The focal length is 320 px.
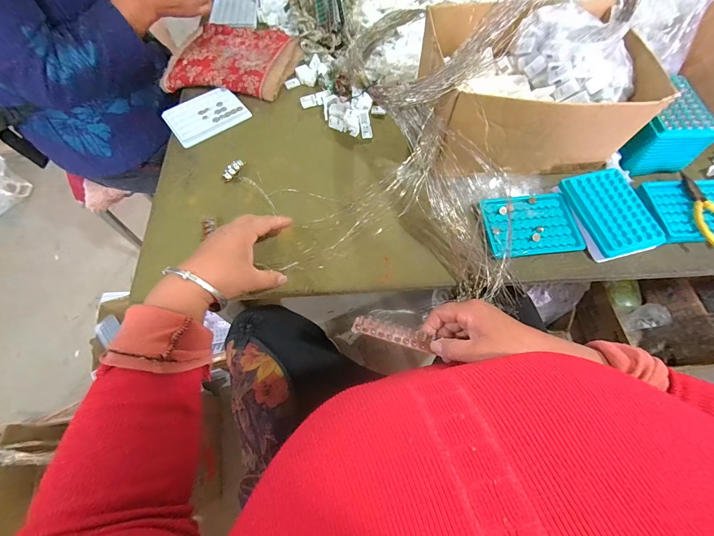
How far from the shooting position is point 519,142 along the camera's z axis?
43.9 centimetres

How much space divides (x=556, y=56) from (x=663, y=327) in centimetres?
107.7

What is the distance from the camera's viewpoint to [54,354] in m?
1.15

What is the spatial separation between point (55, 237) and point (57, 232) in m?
0.03

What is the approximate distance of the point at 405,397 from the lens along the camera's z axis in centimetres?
23.1

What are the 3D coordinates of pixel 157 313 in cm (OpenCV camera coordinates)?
(-18.7, 4.3, 29.8)

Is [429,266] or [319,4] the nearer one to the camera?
[429,266]

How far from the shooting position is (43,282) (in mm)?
1248

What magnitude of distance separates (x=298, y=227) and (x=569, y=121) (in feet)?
1.25

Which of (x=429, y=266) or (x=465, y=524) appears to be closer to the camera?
(x=465, y=524)

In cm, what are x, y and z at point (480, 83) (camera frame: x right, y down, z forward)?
(17.9, -26.8, 46.3)

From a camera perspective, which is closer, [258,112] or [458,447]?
[458,447]

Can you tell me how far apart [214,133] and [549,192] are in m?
0.56

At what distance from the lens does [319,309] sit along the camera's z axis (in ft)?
3.71

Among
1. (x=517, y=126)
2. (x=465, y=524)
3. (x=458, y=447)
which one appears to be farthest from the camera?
(x=517, y=126)

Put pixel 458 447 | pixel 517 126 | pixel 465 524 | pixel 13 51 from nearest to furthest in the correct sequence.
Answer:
1. pixel 465 524
2. pixel 458 447
3. pixel 517 126
4. pixel 13 51

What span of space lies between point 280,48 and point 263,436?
682mm

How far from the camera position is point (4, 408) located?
107.2cm

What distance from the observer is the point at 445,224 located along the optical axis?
1.339ft

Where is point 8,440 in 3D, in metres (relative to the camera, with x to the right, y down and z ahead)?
(-0.816, 0.403, 0.746)

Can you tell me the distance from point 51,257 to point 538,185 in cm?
175.6

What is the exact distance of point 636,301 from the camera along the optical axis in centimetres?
104.2

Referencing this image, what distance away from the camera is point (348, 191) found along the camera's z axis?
1.647 ft
